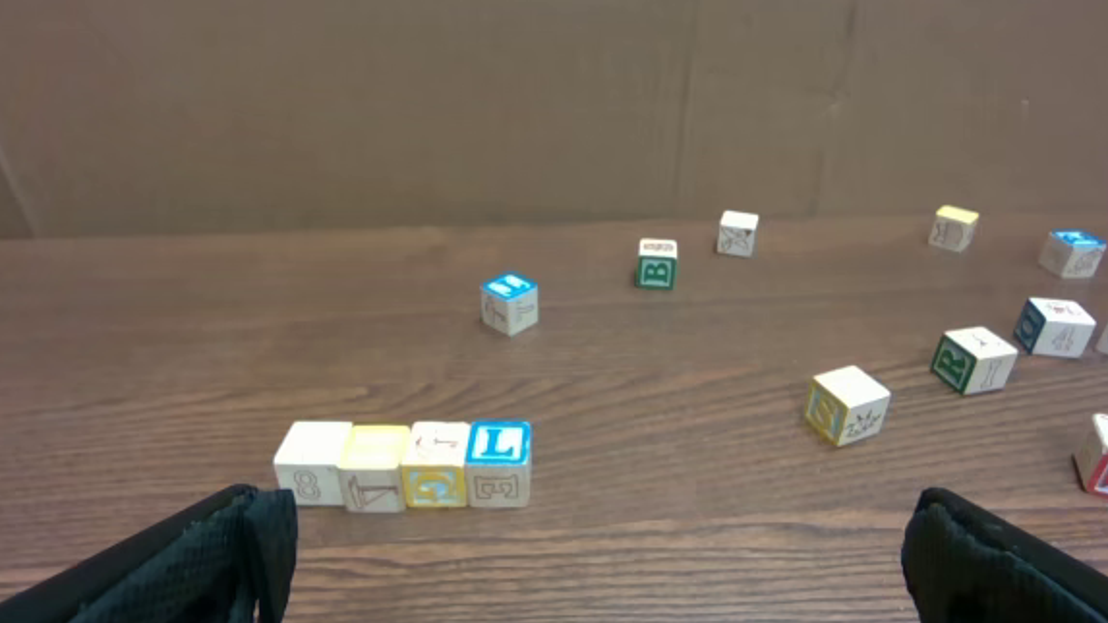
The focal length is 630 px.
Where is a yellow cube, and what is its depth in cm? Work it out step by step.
Location: (432, 463)
Opposite edges: (435, 422), (435, 507)
Span in the image = 507 - 422 = 85 px
Real span ≈ 4.1 cm
Distance from the camera = focal length × real span / span in the image = 630 × 4.1 / 85 = 30.4 cm
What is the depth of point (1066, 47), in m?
0.558
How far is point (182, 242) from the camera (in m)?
0.581
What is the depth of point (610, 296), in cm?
49.0
